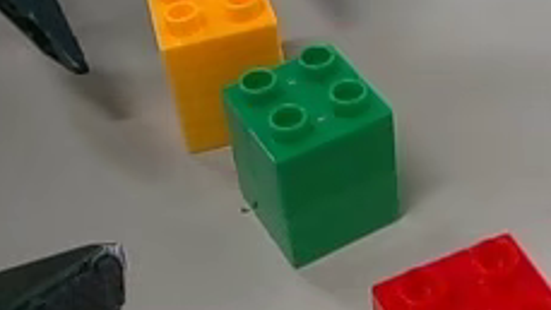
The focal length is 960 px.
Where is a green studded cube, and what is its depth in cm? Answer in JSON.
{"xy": [311, 133], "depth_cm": 21.8}
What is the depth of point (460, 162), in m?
0.262
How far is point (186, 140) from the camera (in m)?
0.268
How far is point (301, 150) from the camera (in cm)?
21.5
